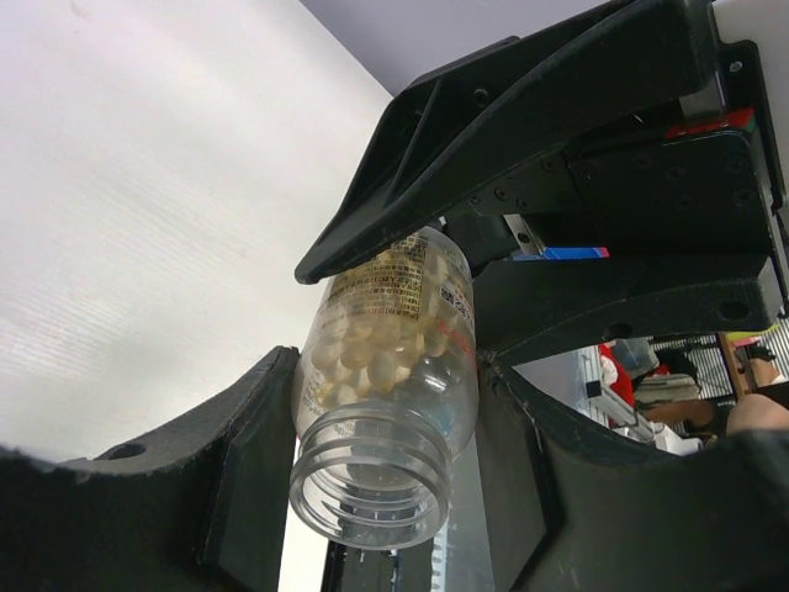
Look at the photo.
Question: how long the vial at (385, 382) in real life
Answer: In real life, the vial at (385, 382) is about 8.0 cm long.

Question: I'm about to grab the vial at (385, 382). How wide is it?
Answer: The vial at (385, 382) measures 4.7 cm across.

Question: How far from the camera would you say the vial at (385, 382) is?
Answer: The depth at the vial at (385, 382) is 11.1 cm.

